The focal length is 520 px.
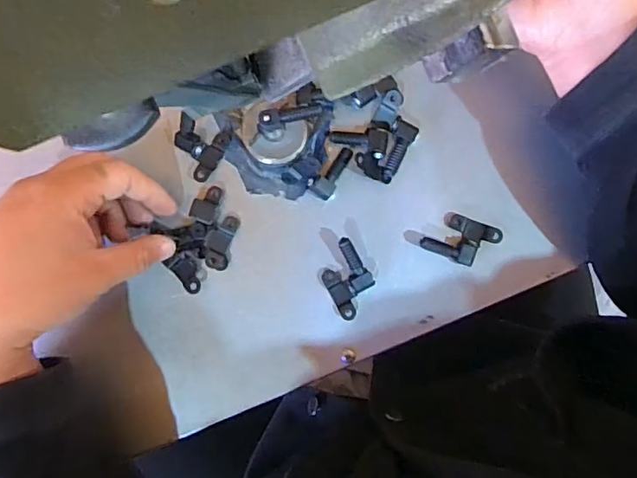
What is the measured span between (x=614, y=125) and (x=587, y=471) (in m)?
0.175

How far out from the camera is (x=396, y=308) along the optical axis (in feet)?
1.096

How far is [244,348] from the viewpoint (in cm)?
34.3

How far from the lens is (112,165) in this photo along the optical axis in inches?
11.81

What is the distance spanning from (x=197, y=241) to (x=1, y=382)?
124 mm

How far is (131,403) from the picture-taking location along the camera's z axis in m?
0.341

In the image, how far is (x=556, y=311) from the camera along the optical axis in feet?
1.597

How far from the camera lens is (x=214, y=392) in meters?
0.343

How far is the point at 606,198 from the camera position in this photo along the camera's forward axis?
284mm

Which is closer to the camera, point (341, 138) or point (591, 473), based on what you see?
point (591, 473)

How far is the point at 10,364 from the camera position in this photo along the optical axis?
0.265m

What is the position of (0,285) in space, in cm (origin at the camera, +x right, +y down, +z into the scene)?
(-14.8, 2.2, 25.4)

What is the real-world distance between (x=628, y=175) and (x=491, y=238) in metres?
0.087

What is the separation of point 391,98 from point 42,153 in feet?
0.763

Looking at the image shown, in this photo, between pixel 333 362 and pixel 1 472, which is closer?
pixel 1 472

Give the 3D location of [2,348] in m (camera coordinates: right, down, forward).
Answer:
(-0.149, 0.052, 0.258)

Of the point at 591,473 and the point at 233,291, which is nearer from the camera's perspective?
the point at 591,473

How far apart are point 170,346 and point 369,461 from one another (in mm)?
149

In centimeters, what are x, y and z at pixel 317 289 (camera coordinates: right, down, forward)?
(-0.1, 3.3, 33.7)

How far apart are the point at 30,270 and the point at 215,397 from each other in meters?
0.140

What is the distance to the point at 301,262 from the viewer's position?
338 millimetres
